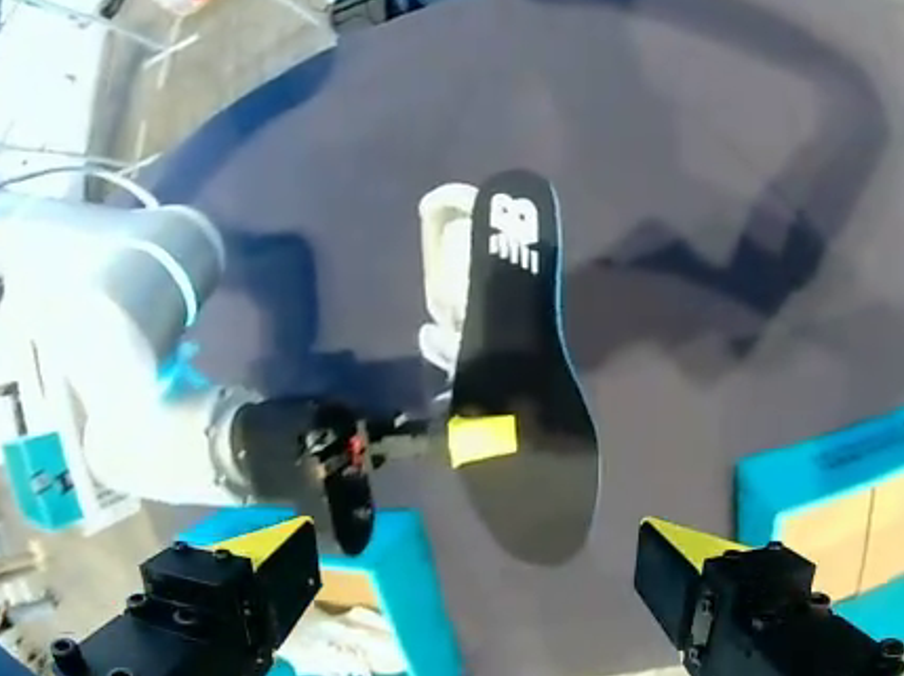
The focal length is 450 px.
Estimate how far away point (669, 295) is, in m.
0.448
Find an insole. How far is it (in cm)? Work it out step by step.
Pixel: (532, 495)
Endpoints: (455, 378), (568, 362)
Span in pixels = √((568 - 455)² + (378 - 362)²) = 114 px
Real span ≈ 6.7 cm
Distance = focal length × real span / span in pixels = 450 × 6.7 / 114 = 26.4 cm
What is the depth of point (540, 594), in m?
0.531
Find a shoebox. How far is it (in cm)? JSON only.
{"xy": [390, 580], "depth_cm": 44.9}
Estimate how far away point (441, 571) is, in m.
0.559
